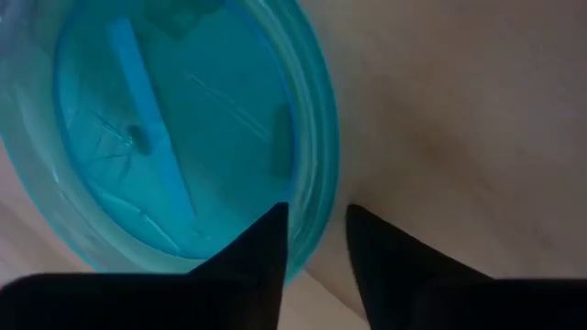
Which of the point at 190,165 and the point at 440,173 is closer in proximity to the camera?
the point at 440,173

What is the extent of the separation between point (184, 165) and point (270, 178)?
0.130ft

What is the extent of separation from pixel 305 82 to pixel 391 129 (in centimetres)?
3.2

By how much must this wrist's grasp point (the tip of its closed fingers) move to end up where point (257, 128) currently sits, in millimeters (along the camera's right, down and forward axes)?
(-24, -34, 0)

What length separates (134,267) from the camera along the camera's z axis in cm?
15.3

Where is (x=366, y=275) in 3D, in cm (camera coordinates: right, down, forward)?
(2.0, 3.1, 8.6)

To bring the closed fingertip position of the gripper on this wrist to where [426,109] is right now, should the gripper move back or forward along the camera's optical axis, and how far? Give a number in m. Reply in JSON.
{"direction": "back", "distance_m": 0.023}

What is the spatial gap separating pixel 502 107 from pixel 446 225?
3.8cm

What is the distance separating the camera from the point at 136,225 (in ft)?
0.476

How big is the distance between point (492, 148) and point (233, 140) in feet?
0.282

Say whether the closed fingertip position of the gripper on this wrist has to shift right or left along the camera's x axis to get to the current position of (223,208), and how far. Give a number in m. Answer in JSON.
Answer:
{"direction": "left", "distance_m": 0.040}

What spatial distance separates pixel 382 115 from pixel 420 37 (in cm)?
2.4

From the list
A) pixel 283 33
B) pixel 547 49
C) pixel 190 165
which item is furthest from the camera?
pixel 190 165

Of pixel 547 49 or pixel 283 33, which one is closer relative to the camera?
pixel 547 49

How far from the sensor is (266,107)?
0.107 meters

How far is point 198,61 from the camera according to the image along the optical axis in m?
0.111

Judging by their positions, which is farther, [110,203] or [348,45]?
[110,203]

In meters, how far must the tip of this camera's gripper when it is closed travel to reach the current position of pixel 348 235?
0.012

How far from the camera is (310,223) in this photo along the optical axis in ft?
0.369

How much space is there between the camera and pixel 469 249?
9.4 cm

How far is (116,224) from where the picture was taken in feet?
0.491

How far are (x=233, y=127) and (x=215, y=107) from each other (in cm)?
1.1

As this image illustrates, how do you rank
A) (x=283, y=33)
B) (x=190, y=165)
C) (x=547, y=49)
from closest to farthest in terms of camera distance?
(x=547, y=49) → (x=283, y=33) → (x=190, y=165)

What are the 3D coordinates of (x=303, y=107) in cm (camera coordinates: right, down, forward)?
(0.2, -2.1, 10.2)

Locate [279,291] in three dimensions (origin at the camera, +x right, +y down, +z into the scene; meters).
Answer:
(-0.005, 0.034, 0.083)

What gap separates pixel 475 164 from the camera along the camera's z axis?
8.6cm

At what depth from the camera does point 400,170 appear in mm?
94
